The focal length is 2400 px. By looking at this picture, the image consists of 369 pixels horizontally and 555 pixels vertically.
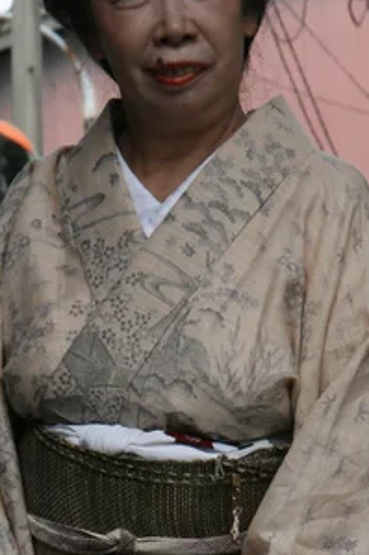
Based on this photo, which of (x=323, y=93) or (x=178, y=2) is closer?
(x=178, y=2)

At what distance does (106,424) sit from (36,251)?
0.35m

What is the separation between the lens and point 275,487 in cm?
360

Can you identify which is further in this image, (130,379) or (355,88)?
(355,88)

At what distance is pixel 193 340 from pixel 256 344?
0.10 m

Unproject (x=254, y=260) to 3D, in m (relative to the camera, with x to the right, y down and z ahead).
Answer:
(0.11, -0.03, 3.75)

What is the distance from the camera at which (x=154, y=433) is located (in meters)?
3.70

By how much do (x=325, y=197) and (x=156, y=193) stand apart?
0.98 feet

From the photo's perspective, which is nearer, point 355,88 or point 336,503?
point 336,503

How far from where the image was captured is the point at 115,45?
390 centimetres

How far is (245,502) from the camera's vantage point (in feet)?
12.1

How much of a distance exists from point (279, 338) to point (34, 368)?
397mm

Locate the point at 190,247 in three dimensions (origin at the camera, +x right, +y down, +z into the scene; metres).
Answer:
(0.01, -0.05, 3.78)

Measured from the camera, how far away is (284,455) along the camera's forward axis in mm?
3706

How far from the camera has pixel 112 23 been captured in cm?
390

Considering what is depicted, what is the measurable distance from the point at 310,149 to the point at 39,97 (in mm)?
11365

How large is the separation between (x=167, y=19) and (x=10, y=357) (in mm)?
597

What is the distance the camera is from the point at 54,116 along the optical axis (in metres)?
23.0

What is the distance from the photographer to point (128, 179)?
396 cm

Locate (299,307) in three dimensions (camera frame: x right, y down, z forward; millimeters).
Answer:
(178, 46, 3719)

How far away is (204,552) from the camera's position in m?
3.68
